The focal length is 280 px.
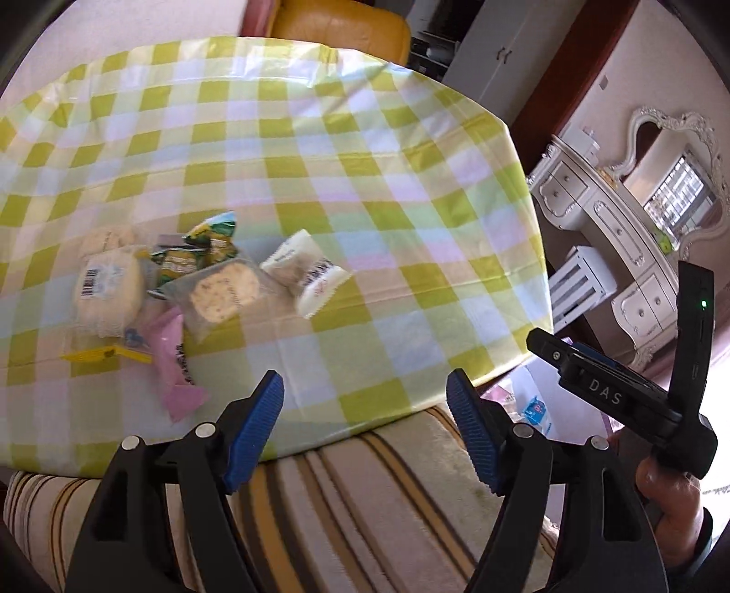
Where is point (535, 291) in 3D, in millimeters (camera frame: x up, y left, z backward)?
(18, -243, -351)

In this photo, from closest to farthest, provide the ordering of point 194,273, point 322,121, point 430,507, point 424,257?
point 430,507 → point 194,273 → point 424,257 → point 322,121

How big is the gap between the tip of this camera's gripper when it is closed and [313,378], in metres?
0.091

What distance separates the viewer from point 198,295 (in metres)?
0.185

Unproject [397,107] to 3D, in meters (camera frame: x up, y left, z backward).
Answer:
(0.375, -0.060, -0.443)

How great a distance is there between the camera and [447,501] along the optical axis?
0.140 meters

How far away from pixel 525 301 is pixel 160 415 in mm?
433

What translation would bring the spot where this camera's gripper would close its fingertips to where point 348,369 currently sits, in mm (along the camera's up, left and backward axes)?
(-18, 14, -93)

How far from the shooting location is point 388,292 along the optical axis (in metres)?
0.281

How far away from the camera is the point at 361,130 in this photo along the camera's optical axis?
42.0 centimetres

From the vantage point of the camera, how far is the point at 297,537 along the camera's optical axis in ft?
0.363

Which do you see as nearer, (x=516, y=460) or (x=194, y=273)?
(x=516, y=460)

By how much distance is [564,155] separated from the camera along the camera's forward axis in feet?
3.326

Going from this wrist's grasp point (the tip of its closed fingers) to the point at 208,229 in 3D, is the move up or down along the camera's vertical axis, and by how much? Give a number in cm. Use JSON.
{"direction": "up", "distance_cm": 10.1}

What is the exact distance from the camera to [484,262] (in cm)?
36.5

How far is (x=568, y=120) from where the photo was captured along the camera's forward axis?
995 millimetres

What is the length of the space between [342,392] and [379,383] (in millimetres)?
33

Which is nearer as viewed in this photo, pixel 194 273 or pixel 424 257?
pixel 194 273

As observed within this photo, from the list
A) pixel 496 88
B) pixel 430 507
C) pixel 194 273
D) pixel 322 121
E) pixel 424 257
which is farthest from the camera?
pixel 496 88

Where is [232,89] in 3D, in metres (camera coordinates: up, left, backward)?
(0.388, 0.243, -0.356)

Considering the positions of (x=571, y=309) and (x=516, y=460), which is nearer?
(x=516, y=460)

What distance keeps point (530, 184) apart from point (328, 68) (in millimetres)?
1267

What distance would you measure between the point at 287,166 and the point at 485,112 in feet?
1.096

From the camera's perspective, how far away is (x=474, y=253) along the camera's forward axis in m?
0.368

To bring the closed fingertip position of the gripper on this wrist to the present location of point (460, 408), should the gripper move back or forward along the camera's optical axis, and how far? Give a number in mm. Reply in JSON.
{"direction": "back", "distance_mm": 35}

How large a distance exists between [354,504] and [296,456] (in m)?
0.059

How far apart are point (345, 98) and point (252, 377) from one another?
0.505m
